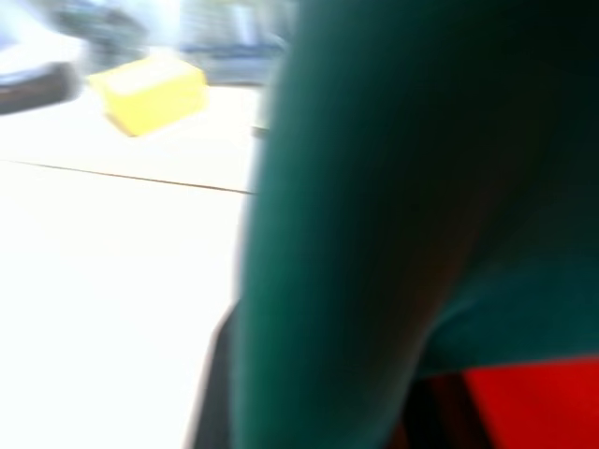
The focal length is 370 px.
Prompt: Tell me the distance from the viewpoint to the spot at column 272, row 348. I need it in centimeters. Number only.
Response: 6.4

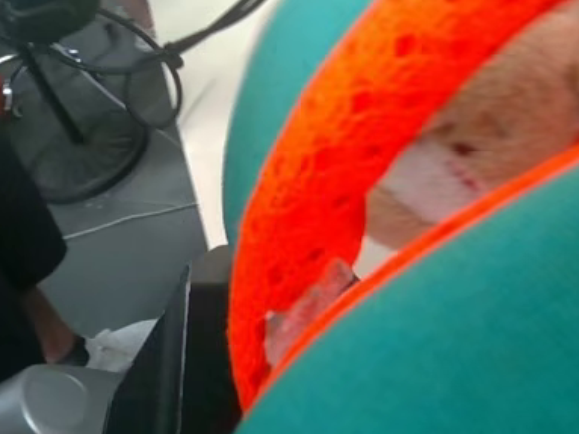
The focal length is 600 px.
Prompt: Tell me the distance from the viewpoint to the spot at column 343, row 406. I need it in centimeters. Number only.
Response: 5.4

